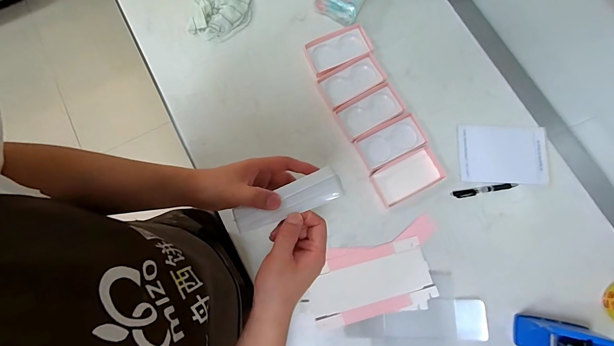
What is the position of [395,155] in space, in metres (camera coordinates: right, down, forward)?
(0.192, -0.039, 0.680)

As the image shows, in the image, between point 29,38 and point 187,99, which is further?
point 29,38

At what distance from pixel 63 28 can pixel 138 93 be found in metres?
0.533

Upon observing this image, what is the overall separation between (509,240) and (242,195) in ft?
1.963

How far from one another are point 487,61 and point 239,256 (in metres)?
0.690

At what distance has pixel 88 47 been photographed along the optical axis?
1802mm

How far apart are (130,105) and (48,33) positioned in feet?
1.928

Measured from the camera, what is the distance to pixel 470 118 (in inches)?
27.44

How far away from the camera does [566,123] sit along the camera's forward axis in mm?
741

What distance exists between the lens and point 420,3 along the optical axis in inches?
30.09

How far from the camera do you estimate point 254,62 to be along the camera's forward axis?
2.424 feet

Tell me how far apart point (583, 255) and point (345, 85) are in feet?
2.035

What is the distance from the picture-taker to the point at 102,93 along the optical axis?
5.924 feet

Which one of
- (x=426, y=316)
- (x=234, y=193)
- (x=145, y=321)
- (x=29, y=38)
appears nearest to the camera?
(x=145, y=321)

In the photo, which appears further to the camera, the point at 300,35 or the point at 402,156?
the point at 300,35

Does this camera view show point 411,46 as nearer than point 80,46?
Yes

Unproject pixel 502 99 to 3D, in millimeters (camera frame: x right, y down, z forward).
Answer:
(435, -162, 693)

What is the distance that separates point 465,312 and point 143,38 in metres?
0.923

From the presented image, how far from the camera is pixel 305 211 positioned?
0.369 metres

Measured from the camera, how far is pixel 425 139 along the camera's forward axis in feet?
2.255

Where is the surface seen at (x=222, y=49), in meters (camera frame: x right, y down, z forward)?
(-0.203, -0.296, 0.748)

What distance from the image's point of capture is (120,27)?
180.8cm

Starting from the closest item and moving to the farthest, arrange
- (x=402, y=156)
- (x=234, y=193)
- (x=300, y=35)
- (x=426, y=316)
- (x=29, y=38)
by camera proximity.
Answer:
(x=234, y=193)
(x=426, y=316)
(x=402, y=156)
(x=300, y=35)
(x=29, y=38)
